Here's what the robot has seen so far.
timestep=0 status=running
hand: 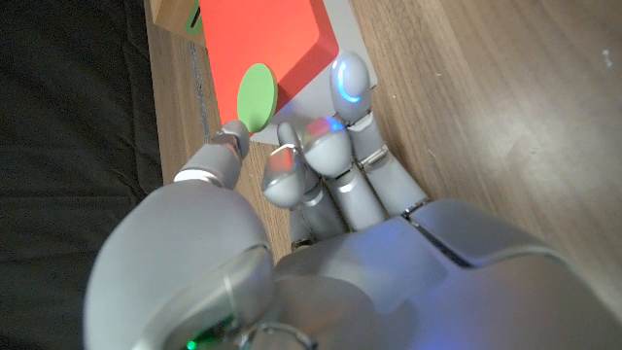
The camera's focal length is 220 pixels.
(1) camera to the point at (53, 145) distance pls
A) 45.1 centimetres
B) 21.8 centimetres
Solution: A
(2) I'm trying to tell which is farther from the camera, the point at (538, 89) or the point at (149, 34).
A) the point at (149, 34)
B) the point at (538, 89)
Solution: A
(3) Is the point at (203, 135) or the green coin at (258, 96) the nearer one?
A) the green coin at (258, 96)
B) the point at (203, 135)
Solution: A
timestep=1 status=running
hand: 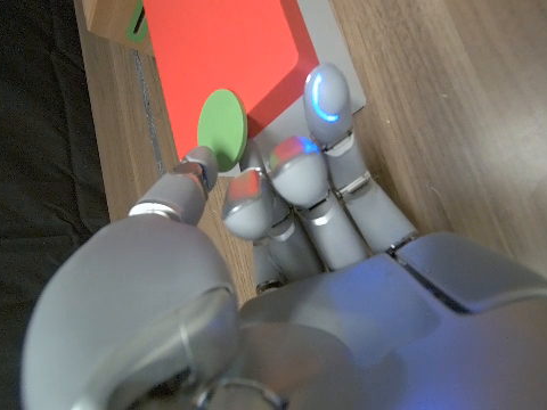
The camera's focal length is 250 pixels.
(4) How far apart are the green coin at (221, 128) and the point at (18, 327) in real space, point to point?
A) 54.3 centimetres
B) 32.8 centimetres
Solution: A
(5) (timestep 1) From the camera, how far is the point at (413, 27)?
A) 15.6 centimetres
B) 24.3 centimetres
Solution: A
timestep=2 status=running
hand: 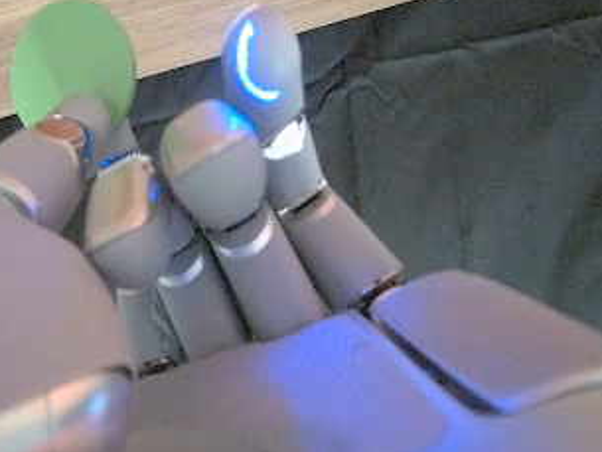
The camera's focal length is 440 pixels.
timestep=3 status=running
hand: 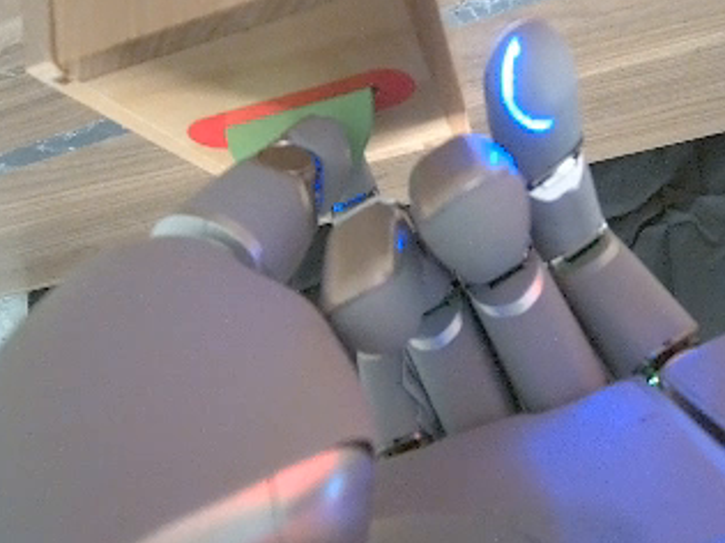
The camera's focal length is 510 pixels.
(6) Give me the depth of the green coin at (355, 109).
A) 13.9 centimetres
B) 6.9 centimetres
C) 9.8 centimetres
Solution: A
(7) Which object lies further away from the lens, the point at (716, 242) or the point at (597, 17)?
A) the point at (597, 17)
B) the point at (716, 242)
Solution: B
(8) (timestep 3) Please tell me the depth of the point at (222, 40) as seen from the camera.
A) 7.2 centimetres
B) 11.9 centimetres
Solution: B
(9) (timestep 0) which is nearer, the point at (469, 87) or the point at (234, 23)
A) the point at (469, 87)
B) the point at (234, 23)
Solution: A
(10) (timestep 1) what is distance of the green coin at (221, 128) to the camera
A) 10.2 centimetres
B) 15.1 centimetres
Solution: B
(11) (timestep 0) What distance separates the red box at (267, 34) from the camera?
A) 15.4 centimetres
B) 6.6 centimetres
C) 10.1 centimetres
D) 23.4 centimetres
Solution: A
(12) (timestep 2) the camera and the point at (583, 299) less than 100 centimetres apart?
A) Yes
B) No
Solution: A
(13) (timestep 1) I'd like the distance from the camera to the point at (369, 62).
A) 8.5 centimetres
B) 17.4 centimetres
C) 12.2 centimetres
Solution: B
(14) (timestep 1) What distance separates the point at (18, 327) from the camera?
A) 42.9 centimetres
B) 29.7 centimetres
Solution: A
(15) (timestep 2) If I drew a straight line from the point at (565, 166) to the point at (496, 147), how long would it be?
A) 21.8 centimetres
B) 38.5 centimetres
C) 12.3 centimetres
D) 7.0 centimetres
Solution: D
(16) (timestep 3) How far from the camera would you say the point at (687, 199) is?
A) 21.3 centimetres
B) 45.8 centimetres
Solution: B
